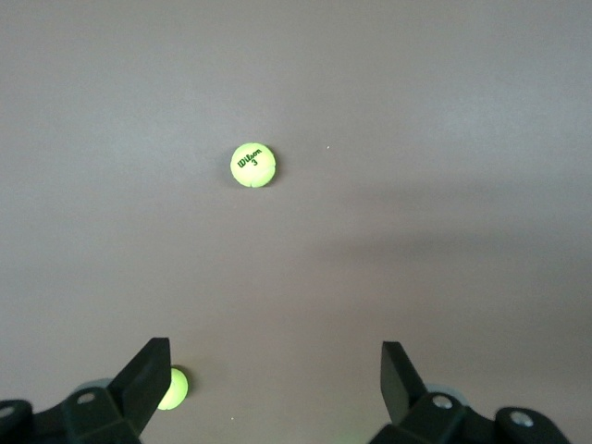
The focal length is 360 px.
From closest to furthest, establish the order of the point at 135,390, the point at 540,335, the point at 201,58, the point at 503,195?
the point at 135,390 → the point at 201,58 → the point at 503,195 → the point at 540,335

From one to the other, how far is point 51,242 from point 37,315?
0.465 ft

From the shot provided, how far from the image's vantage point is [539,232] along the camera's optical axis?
0.612 meters

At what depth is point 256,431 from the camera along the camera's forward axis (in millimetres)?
684

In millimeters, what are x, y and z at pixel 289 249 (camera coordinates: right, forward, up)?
(-15, 618, -40)

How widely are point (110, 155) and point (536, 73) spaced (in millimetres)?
704

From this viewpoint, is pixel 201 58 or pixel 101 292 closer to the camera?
pixel 201 58

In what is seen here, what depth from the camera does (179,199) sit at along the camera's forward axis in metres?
0.603

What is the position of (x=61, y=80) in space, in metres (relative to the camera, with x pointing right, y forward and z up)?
(-0.380, 0.569, 0.232)

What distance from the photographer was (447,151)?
58.8 cm

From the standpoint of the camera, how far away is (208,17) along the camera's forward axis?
55.3 cm

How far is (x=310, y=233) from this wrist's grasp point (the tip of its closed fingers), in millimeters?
453

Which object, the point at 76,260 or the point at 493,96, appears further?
the point at 76,260

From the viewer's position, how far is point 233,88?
571mm

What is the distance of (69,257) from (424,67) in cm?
67.6

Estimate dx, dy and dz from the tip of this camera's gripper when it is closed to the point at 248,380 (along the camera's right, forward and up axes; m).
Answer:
(-0.084, 0.500, -0.225)

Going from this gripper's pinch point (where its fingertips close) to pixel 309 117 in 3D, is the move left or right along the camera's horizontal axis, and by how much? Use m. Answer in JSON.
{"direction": "right", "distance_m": 0.027}

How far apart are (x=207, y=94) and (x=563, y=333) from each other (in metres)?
0.751

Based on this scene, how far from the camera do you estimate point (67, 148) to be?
1.929ft

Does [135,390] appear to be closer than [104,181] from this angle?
Yes

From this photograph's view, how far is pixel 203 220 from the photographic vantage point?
60.9cm

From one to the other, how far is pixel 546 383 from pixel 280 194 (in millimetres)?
605

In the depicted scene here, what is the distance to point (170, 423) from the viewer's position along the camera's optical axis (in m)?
0.681

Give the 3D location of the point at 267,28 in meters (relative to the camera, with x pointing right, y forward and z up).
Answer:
(-0.049, 0.555, 0.308)

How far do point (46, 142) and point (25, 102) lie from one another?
2.72 inches

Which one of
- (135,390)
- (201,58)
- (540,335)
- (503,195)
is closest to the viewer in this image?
(135,390)

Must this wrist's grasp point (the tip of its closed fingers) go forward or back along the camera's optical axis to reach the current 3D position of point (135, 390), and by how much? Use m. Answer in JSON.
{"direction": "back", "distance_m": 0.043}
